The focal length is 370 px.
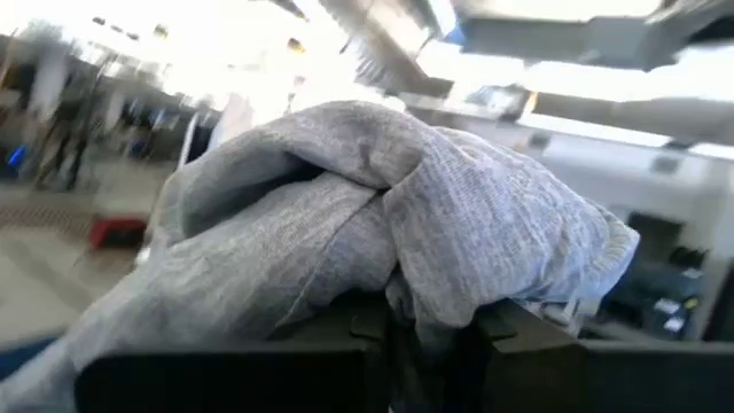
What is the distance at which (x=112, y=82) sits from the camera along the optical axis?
134.60 inches

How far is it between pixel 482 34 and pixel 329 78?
1521 millimetres

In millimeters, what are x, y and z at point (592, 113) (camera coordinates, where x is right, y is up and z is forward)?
(2017, 849, 3287)

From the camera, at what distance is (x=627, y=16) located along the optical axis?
226.5 cm

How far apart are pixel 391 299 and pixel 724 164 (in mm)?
4217

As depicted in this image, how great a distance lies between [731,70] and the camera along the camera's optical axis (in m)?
2.31

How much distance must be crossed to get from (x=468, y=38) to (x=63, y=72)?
3.56m

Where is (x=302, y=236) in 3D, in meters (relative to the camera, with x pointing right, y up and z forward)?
(-0.014, -0.006, 0.077)

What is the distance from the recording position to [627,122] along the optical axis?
318.0 centimetres

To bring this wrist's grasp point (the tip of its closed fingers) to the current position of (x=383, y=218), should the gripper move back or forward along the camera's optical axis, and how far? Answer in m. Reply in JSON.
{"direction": "back", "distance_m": 0.027}

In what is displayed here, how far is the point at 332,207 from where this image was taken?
0.08m

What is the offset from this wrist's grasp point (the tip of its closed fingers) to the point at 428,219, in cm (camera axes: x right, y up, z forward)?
(0.2, 1.6, -3.2)

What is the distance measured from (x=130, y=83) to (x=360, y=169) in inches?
165.64

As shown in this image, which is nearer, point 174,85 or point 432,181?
point 432,181

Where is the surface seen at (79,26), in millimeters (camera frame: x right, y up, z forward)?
(-2555, 1608, 3255)

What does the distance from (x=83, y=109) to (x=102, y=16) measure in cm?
85.3

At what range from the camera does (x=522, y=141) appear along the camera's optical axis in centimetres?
376.7

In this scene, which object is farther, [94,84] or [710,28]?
[94,84]

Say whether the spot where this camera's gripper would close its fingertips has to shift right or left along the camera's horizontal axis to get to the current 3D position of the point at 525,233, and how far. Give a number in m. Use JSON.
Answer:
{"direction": "right", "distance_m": 0.024}

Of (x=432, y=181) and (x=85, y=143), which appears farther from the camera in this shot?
(x=85, y=143)

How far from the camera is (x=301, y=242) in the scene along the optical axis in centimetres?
7.6

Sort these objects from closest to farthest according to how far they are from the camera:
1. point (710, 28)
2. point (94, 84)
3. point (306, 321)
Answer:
point (306, 321), point (710, 28), point (94, 84)

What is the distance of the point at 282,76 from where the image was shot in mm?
3633

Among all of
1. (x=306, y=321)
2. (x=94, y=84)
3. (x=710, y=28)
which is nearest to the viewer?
(x=306, y=321)

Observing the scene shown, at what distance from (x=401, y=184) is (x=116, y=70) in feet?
13.96

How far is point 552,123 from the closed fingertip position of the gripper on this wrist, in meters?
3.88

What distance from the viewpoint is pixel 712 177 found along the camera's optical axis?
3.08 m
